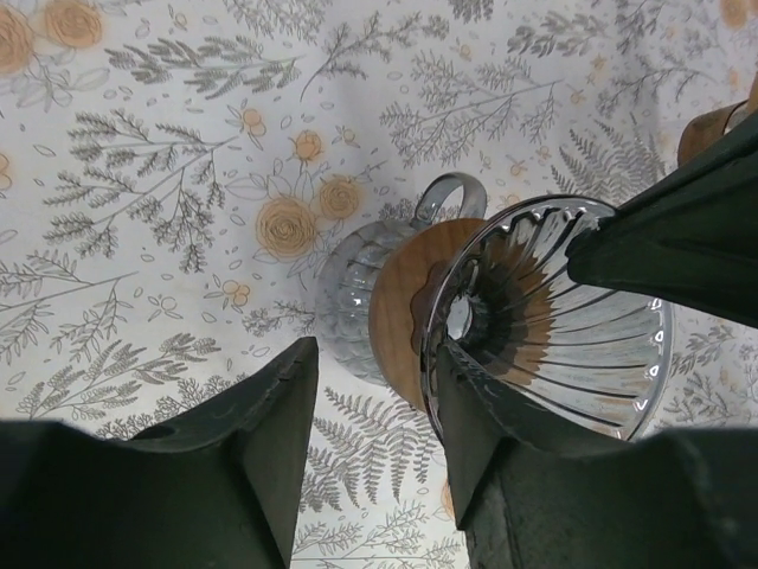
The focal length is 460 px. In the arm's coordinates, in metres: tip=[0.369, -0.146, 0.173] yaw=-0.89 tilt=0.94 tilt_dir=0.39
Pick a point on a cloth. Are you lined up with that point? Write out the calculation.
Cloth: pixel (196, 147)
Spot straight below the gripper: (284, 320)
Offset right in the picture ~ -0.057 m
Offset up in the picture ~ 0.105 m
Picture right, in the arm's axes = (cos(yaw), sin(yaw)) = (cos(-0.89), sin(-0.89)) = (0.629, -0.777)
Picture up, in the arm's axes = (-sin(yaw), cos(yaw)) = (0.777, 0.629)
Move = offset right * picture right + offset up * picture up = -0.057 * (0.629, -0.777) + 0.105 * (0.777, 0.629) = (0.046, 0.110) m
Target = tip + move = (0.369, -0.146) + (0.046, 0.110) = (0.415, -0.036) m
Length of the move = sqrt(0.046**2 + 0.110**2) = 0.119 m
Lined up (within 0.02 m)? 0.119 >= 0.02, so no
